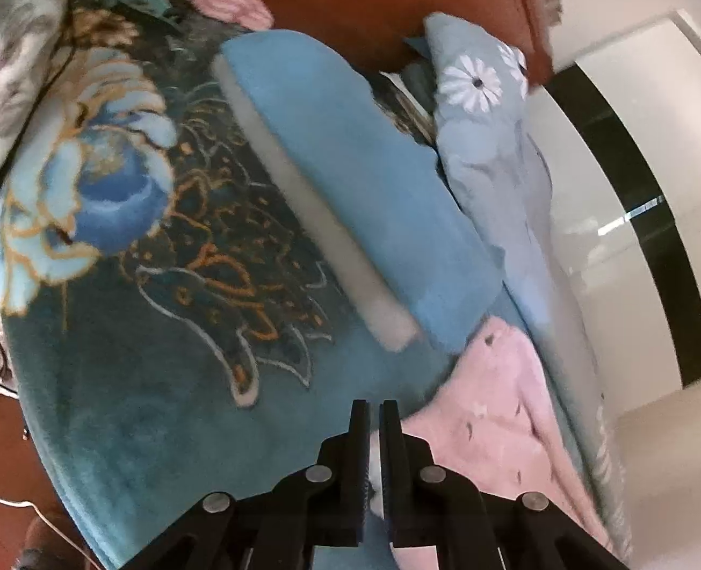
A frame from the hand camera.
**Question:** Of the spot at (285, 135) and the spot at (612, 251), which has the smaller depth?
1: the spot at (285, 135)
2: the spot at (612, 251)
**Answer:** 1

**Question:** Of the spot at (540, 411) and the spot at (564, 309), which has the smaller depth?
1: the spot at (564, 309)
2: the spot at (540, 411)
**Answer:** 2

**Question:** Of the spot at (457, 362) and the spot at (316, 489), which has the smaller depth?
1: the spot at (457, 362)
2: the spot at (316, 489)
**Answer:** 2

